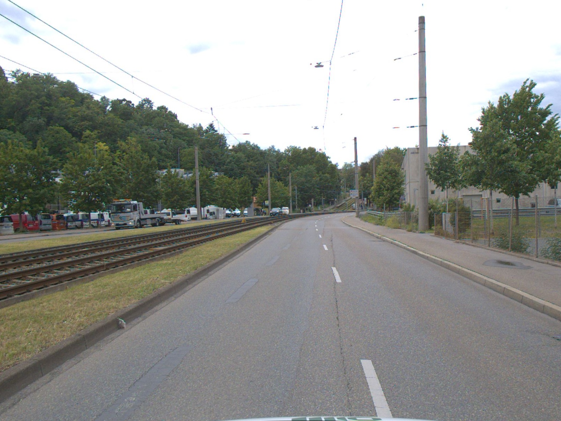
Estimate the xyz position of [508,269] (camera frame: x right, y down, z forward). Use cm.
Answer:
(523, 129, 1277)

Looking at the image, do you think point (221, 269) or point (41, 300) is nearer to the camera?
point (41, 300)

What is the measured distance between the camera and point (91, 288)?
1052cm

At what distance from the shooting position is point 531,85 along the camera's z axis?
3456 cm

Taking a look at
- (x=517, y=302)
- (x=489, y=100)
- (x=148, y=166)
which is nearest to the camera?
(x=517, y=302)

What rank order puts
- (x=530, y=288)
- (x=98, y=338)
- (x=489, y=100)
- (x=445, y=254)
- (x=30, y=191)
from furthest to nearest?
1. (x=30, y=191)
2. (x=489, y=100)
3. (x=445, y=254)
4. (x=530, y=288)
5. (x=98, y=338)

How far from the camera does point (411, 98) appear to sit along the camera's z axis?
34195 mm

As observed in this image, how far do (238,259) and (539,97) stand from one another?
85.4ft

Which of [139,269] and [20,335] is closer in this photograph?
[20,335]

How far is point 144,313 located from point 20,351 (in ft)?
8.47

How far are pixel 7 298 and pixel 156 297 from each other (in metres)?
3.34

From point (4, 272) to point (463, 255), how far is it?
41.9 feet

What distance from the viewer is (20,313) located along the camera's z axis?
27.3ft

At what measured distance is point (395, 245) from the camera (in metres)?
23.1

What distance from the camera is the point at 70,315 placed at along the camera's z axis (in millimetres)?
7940

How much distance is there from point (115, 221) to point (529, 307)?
50.2 metres

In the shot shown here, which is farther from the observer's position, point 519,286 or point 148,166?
point 148,166

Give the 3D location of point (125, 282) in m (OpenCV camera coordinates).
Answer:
(-2.99, 1.33, 11.11)

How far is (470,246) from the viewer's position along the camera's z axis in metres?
19.7

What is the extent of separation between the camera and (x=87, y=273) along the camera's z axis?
542 inches

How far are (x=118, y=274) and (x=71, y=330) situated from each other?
6349 millimetres

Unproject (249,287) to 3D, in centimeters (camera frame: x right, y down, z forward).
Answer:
(-60, 143, 1100)

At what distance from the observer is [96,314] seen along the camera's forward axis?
7.64 metres
